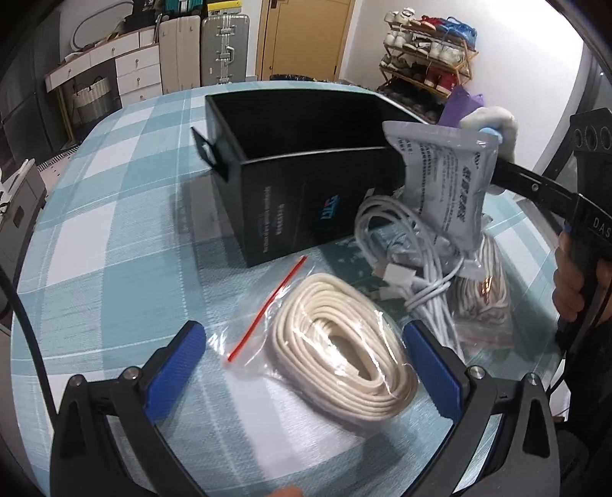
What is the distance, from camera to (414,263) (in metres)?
0.139

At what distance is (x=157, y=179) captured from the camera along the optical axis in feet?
0.601

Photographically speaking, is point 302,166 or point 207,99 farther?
point 207,99

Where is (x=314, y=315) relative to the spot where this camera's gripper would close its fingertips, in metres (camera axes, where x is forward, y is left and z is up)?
(-0.017, -0.005, 0.005)

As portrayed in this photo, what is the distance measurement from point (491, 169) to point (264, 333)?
5.57 inches

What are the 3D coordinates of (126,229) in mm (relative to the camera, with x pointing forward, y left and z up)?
(145, 140, 20)

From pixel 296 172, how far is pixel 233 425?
0.407ft

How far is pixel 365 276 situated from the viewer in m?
0.152

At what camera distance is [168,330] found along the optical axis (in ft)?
0.362

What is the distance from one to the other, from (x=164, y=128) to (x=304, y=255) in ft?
0.926

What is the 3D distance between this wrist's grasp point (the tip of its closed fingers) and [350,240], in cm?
6.8

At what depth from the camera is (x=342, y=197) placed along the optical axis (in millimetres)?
130

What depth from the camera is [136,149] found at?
0.214 meters

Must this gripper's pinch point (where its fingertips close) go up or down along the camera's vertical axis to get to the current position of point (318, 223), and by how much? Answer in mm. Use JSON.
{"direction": "up", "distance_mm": 53}

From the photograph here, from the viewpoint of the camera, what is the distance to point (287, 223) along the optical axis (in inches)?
4.92

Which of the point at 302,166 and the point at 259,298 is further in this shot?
the point at 259,298

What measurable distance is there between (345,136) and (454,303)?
0.658 feet

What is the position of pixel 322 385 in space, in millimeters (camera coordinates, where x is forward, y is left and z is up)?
(95, -8, -59)

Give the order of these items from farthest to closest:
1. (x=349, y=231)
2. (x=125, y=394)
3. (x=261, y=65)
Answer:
(x=261, y=65)
(x=349, y=231)
(x=125, y=394)

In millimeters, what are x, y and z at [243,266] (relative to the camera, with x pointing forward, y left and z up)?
(143, 38, -8)

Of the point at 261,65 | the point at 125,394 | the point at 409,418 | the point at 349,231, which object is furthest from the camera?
the point at 261,65

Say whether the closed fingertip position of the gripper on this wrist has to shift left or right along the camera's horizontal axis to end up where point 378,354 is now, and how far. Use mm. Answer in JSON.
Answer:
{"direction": "right", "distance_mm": 36}

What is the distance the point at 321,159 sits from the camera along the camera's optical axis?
0.101 m

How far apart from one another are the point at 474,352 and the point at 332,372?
11.3cm

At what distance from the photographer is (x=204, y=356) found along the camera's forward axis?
0.349 ft

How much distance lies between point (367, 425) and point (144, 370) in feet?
0.352

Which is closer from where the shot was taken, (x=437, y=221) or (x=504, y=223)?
(x=437, y=221)
